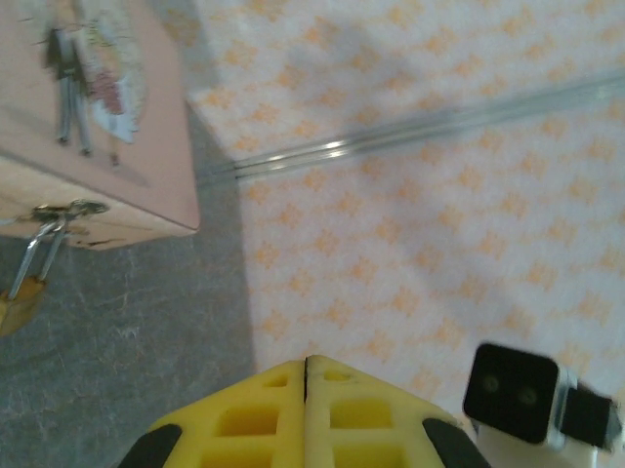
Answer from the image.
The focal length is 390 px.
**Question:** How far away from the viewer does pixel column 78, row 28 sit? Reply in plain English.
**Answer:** The estimated depth of pixel column 78, row 28 from the camera is 200 mm.

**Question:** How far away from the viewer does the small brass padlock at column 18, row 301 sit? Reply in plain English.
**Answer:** The estimated depth of the small brass padlock at column 18, row 301 from the camera is 203 mm.

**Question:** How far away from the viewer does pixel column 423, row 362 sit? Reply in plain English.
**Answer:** The estimated depth of pixel column 423, row 362 from the camera is 669 mm.

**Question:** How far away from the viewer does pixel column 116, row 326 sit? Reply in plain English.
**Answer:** The estimated depth of pixel column 116, row 326 from the camera is 316 mm.

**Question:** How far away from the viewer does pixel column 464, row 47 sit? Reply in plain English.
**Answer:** The estimated depth of pixel column 464, row 47 from the camera is 629 mm.

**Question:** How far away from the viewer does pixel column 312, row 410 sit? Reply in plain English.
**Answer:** The estimated depth of pixel column 312, row 410 from the camera is 66 mm.

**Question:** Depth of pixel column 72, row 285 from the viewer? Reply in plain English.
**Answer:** Along the camera's viewing axis, pixel column 72, row 285 is 277 mm out.

